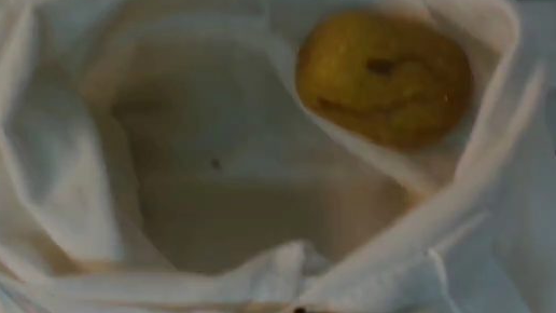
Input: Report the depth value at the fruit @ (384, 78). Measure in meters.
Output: approx. 0.374 m
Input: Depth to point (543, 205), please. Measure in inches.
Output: approx. 14.9 in
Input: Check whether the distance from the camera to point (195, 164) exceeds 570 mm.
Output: no
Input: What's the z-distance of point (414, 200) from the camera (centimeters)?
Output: approx. 39.5 cm
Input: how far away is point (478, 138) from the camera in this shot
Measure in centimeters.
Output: approx. 33.2 cm
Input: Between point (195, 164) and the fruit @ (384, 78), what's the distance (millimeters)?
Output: approx. 90 mm
